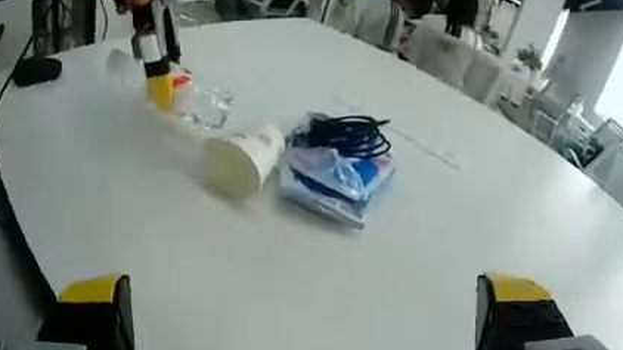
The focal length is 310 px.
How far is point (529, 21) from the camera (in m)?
3.97
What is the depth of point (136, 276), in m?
0.21
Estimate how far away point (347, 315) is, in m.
0.24
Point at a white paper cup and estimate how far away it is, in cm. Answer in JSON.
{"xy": [241, 161], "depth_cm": 30.5}
